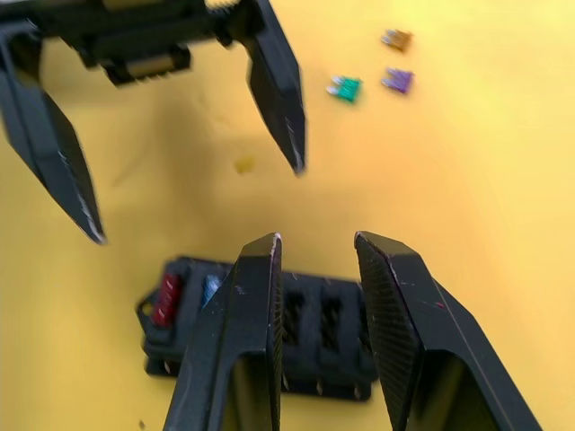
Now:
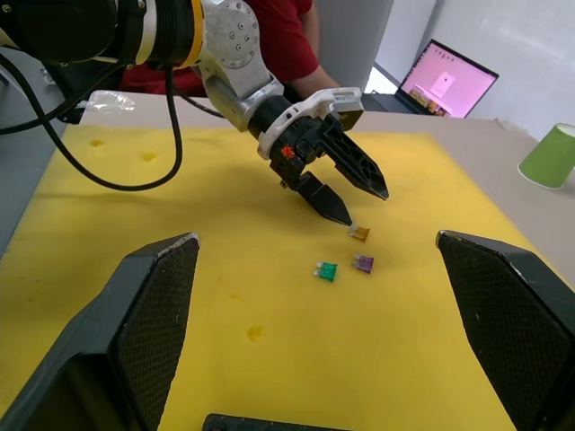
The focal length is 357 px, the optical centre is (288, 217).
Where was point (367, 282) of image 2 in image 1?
[402, 107]
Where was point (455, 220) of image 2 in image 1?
[539, 26]
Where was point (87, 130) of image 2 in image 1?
out of view
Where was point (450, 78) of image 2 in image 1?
out of view
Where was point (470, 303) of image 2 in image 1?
on the gripper
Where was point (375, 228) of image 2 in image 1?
[420, 34]
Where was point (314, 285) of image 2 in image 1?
[328, 107]
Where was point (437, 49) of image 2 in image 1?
out of view
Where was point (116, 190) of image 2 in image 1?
out of view
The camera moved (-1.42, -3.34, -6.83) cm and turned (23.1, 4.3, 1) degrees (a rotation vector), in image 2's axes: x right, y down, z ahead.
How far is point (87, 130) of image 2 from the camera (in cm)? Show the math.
In image 1: out of view, so can't triangulate
Depth by eye ≈ 40.1 cm
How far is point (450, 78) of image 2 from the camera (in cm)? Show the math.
In image 1: out of view, so can't triangulate
Depth by eye ≈ 121.8 cm
